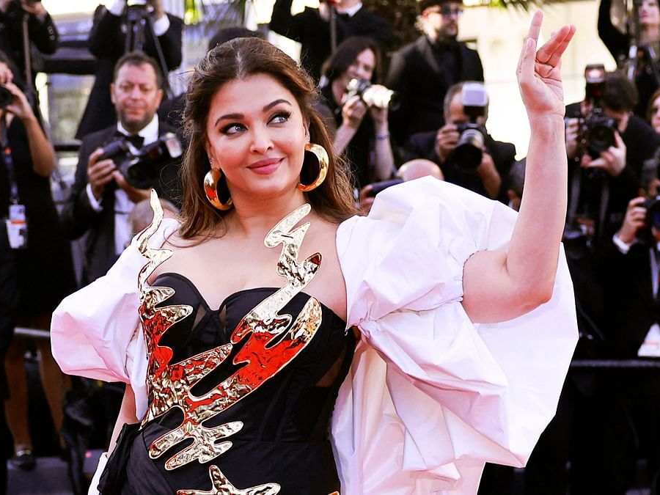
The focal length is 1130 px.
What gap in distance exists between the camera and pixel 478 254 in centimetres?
220

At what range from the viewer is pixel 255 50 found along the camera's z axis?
240 centimetres

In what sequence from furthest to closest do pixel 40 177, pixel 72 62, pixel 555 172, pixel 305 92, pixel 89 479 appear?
pixel 72 62 > pixel 40 177 > pixel 89 479 > pixel 305 92 > pixel 555 172

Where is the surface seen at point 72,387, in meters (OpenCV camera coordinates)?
(-1.08, 0.59, 4.75)

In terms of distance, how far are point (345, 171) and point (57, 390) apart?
285cm

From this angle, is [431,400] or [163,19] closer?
[431,400]

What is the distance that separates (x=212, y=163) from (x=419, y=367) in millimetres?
689

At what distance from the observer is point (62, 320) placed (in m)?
2.60

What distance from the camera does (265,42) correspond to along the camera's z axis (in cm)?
246

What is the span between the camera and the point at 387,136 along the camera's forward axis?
4.86m

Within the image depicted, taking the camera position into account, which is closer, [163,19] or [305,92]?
[305,92]

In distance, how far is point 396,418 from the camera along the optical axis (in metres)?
2.36

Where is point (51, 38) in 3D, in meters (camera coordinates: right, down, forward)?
(-1.36, -1.02, 5.49)

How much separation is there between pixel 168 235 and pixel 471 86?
236 cm

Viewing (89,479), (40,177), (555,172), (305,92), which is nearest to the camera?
(555,172)

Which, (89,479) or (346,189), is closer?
(346,189)

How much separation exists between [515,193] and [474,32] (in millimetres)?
9188

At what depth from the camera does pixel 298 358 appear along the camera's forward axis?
87.9 inches

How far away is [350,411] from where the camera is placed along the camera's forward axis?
2380mm

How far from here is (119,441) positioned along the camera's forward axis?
2.47 m

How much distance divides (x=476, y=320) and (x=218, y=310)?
1.71ft

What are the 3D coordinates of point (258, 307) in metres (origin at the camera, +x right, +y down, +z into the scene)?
(-0.14, 0.12, 2.25)

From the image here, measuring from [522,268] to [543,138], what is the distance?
23cm
